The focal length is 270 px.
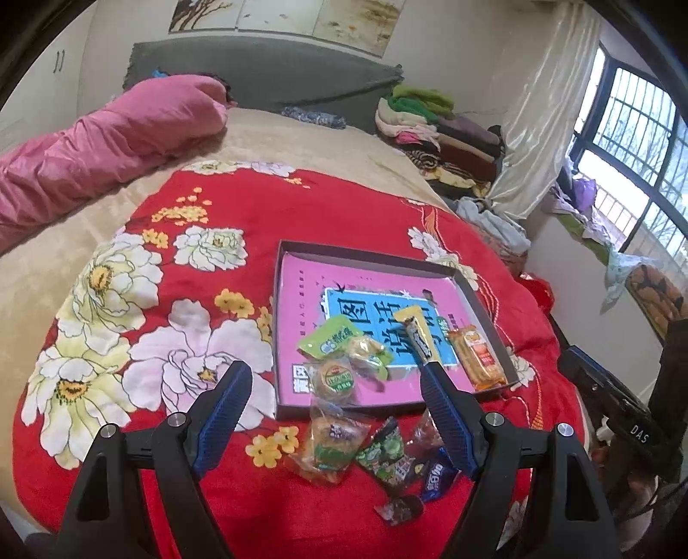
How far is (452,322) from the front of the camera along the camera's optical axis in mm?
367

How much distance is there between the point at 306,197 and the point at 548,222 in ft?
5.763

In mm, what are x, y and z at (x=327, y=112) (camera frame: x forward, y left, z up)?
(1614, 82, 1337)

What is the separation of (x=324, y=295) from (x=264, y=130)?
0.994 meters

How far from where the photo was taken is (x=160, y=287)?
0.805ft

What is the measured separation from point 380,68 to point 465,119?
0.760m

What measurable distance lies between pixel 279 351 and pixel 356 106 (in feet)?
6.607

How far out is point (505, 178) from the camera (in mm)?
1434

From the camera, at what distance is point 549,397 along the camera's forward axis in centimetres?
31.0

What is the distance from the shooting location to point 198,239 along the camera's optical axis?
0.319m

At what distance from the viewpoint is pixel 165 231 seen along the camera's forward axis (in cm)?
31.1

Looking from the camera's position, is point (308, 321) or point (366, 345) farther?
point (308, 321)

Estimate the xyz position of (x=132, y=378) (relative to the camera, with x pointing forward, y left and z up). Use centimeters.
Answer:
(17.9, 18.7, -7.6)

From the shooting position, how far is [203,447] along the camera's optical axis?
0.204 feet

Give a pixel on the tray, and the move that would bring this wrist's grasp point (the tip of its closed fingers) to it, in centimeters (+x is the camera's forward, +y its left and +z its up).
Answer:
[366,254], offset (25.5, -4.0, 9.4)

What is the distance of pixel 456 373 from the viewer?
0.301 metres

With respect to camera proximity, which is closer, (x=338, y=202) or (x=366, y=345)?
(x=366, y=345)

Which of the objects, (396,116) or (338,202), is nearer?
(338,202)
